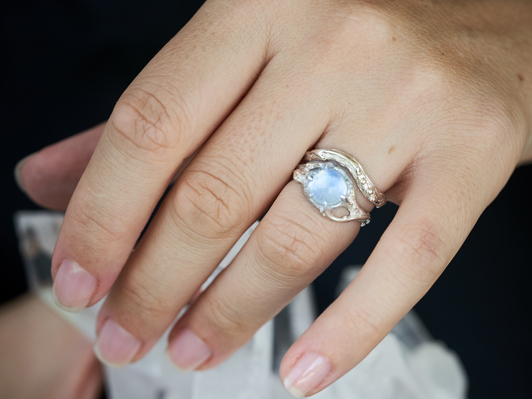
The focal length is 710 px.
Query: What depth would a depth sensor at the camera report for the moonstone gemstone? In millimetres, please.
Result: 155
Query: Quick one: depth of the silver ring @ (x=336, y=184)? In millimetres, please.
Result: 155
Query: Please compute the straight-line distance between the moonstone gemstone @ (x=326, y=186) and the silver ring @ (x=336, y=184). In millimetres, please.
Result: 2
